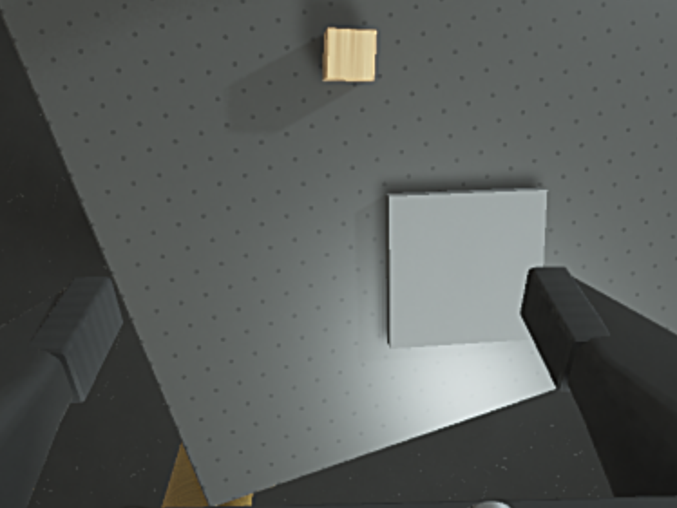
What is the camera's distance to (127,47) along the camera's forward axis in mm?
264

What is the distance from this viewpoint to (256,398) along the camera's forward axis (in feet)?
1.090

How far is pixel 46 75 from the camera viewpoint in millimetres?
264

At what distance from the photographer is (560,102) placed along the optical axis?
0.296 meters

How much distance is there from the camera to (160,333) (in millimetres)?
313

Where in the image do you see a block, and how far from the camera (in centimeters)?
(350, 55), 25.3 centimeters

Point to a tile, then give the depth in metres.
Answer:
(460, 264), 0.310 metres

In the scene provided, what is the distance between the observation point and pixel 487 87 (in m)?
0.290
